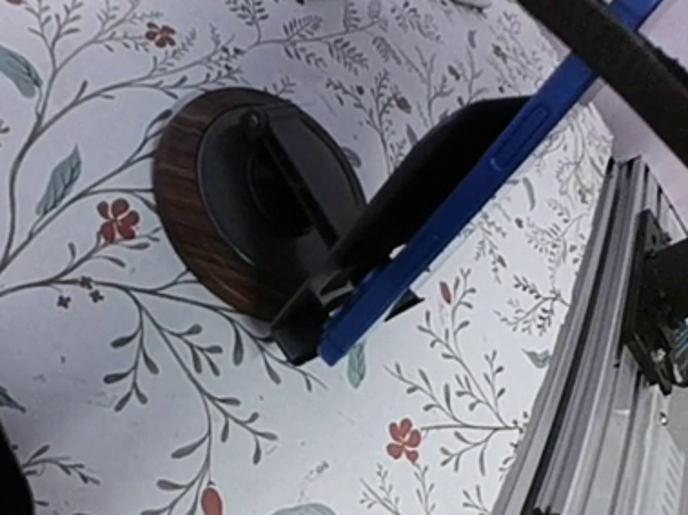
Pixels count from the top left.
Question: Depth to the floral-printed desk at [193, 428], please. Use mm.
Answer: Its depth is about 174 mm.

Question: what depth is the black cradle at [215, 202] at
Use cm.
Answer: 19.8 cm, roughly.

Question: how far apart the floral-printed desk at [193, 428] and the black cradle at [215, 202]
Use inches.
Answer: Just about 2.9 in.

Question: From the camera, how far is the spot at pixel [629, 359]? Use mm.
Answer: Estimated at 398 mm.

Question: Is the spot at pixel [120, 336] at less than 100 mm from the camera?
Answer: Nope.

